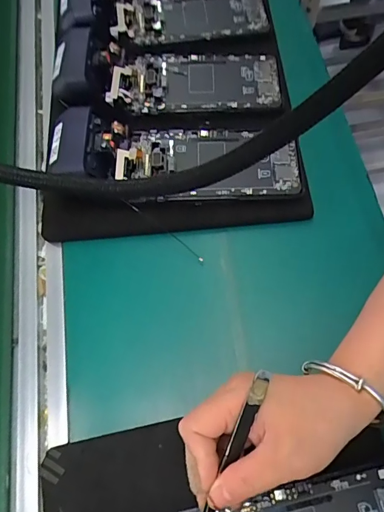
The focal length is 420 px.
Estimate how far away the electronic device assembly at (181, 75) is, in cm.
42.9
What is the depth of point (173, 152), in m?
0.36
